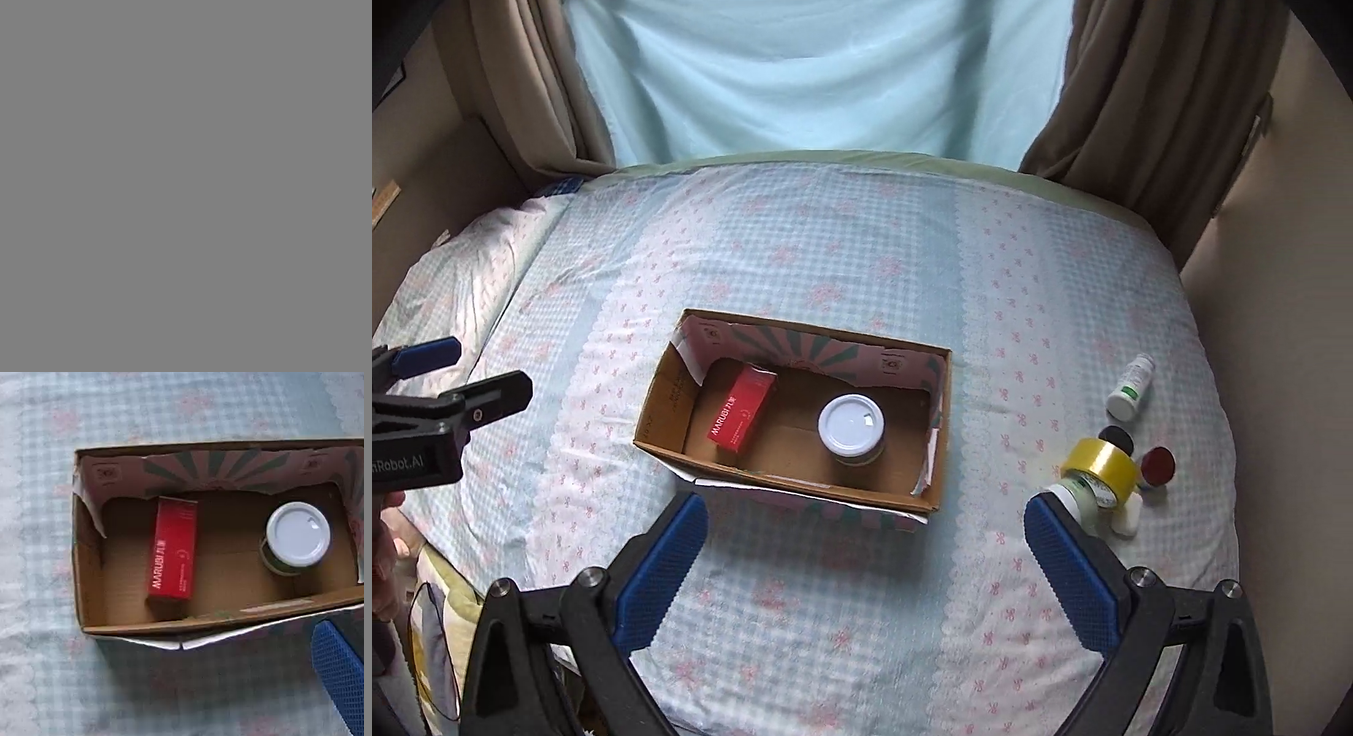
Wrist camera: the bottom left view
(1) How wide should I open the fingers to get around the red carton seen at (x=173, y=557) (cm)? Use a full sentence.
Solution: To grasp the red carton seen at (x=173, y=557), the gripper must open about 4.3 centimeters.
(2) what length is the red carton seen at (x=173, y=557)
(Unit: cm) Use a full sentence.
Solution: Measured end to end, the red carton seen at (x=173, y=557) is approximately 10.6 centimeters.
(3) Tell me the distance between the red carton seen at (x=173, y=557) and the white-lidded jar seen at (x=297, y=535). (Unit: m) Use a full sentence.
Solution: The distance of the red carton seen at (x=173, y=557) from the white-lidded jar seen at (x=297, y=535) is about 0.131 meters.
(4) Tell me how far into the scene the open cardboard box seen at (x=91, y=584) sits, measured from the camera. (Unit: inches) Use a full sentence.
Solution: The z-distance from the camera to the open cardboard box seen at (x=91, y=584) is 15.0 inches.
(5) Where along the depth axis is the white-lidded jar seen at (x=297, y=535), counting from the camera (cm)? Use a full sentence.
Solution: In camera coordinates, the white-lidded jar seen at (x=297, y=535) has a depth of 40.7 centimeters.
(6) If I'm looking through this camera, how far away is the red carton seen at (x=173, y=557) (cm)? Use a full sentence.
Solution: The camera sees the red carton seen at (x=173, y=557) at a depth of 41.1 centimeters.
